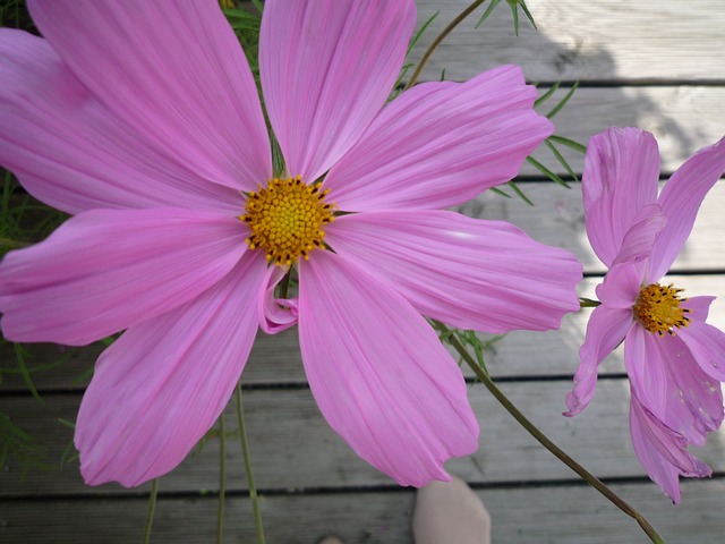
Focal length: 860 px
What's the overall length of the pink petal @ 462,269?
close to 3.7 centimetres
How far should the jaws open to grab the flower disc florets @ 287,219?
Around 1.5 centimetres across.
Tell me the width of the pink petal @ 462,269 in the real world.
Around 1.5 centimetres, I'd say.
